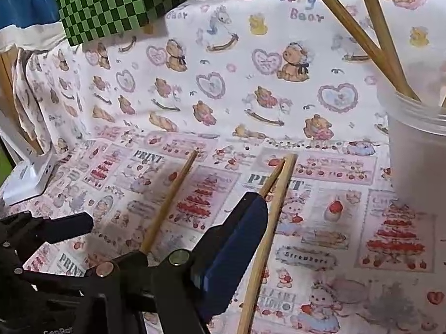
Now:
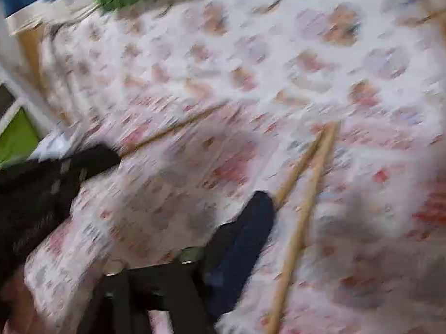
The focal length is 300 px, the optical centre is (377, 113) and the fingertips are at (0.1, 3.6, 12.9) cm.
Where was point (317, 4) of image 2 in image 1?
[271, 41]
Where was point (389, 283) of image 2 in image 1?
[346, 309]
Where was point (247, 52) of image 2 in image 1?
[207, 88]
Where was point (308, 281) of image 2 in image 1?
[269, 308]
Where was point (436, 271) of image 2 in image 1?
[392, 296]
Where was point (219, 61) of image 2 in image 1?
[180, 96]
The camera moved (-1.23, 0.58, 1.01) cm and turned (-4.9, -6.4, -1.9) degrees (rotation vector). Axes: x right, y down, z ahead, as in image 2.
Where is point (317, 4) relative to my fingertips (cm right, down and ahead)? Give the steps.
In image 1: (271, 41)
Lens distortion: too large to triangulate
Depth by eye ≈ 23.1 cm
Right of the camera ≈ -4.9 cm
Down from the camera ≈ -8.9 cm
Offset = (right, down, depth) - fingertips = (-4.9, -8.9, 23.1) - (0.1, 3.6, 12.9) = (-5.0, -12.5, 10.2) cm
Between the fingers? no
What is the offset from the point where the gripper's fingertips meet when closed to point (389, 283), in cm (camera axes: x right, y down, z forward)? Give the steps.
In image 1: (346, 309)
Lens distortion: too large to triangulate
Depth by eye ≈ 15.9 cm
Right of the camera ≈ 0.7 cm
Down from the camera ≈ 10.3 cm
Offset = (right, down, depth) - fingertips = (0.7, 10.3, 15.9) - (0.1, 3.6, 12.9) = (0.6, 6.7, 3.0) cm
Between the fingers? no
